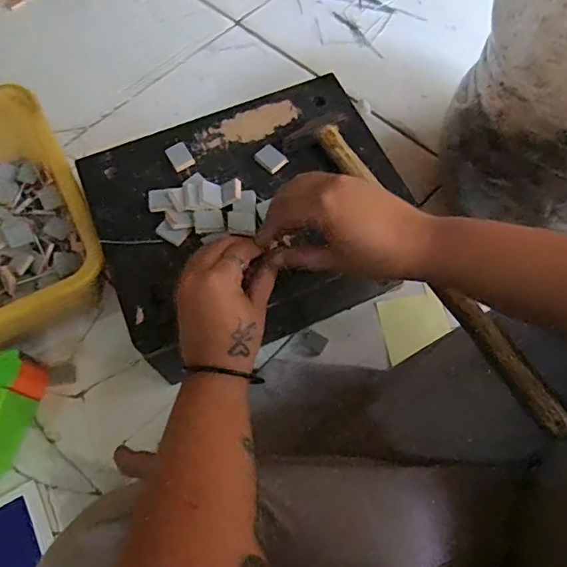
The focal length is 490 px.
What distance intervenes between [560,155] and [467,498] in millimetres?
289

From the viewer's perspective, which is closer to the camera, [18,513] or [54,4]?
[18,513]

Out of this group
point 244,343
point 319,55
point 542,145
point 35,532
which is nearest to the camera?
point 244,343

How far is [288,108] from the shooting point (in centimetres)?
49.8

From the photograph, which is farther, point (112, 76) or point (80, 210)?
point (112, 76)

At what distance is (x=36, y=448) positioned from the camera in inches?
19.88

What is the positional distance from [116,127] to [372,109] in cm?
34.5

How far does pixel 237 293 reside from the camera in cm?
35.5

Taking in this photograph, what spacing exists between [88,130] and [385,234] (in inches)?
20.09

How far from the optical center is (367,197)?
329mm

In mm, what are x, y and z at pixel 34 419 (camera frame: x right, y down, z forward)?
(-260, 142, 515)

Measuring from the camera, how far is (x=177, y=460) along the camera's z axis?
0.29 meters

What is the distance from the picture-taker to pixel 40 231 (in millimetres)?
529

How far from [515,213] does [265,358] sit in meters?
0.29

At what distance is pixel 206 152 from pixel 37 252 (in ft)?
0.69

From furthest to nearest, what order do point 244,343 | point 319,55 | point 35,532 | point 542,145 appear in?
point 319,55 → point 35,532 → point 542,145 → point 244,343

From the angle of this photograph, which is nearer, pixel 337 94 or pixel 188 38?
pixel 337 94

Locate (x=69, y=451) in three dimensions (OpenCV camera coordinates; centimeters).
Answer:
(-21.9, 17.2, 50.5)

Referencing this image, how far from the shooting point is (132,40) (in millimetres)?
741

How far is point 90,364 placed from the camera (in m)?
0.54

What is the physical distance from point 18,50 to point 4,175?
0.30m

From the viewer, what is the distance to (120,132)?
0.65 metres

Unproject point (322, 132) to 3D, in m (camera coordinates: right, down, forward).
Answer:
(0.037, -0.143, 0.466)
